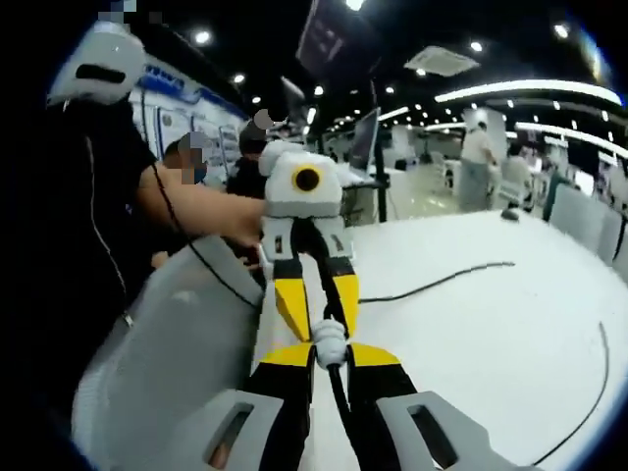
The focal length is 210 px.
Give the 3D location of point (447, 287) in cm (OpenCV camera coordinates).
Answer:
(24.7, 8.4, 34.6)

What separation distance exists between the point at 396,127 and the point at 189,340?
5.987 m

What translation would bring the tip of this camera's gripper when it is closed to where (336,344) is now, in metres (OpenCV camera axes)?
(0.004, -0.005, -0.019)

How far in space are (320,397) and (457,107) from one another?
21.286 ft

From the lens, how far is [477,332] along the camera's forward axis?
235 mm

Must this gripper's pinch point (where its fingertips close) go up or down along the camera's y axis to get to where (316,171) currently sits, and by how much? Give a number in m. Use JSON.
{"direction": "up", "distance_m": 0.129}

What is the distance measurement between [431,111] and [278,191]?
6.203m

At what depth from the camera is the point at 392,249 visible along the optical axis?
511 mm

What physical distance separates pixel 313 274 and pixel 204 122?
10.059ft

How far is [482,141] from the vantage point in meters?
2.212

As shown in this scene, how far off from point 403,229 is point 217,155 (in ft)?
10.099

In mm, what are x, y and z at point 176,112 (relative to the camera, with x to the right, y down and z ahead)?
(-1760, -1594, 1666)

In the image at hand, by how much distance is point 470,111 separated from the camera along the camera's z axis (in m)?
3.672

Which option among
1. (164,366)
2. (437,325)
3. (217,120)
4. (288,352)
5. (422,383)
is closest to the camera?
(288,352)

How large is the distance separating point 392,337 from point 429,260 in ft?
0.810

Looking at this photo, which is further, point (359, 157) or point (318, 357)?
point (359, 157)

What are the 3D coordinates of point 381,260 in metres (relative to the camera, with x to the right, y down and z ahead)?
(0.139, 0.039, 0.469)

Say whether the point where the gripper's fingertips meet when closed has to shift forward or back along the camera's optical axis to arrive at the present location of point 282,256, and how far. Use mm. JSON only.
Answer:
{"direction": "forward", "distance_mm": 42}

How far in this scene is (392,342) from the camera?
10.25 inches

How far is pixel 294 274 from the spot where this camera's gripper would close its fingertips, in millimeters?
53

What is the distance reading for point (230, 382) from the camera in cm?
21.4

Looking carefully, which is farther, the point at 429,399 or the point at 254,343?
the point at 254,343

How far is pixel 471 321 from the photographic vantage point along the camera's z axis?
25.8cm

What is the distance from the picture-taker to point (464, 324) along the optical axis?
0.258m

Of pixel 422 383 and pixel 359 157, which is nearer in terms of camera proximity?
pixel 422 383

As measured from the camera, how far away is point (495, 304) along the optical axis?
0.888 feet

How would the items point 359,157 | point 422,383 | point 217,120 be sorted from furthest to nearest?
1. point 217,120
2. point 359,157
3. point 422,383
